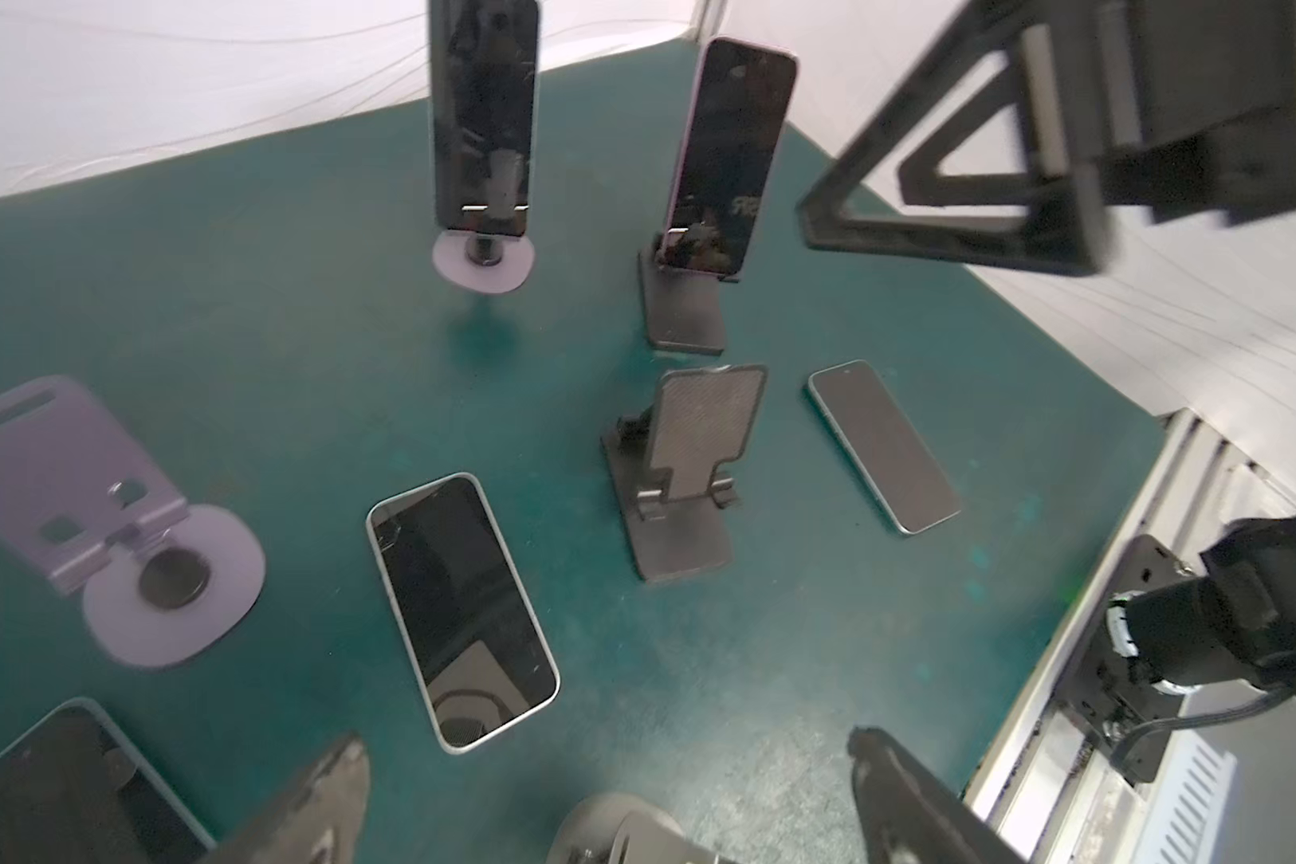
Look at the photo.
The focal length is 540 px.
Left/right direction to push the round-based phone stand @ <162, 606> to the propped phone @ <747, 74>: right.
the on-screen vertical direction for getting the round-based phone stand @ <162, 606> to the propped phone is up
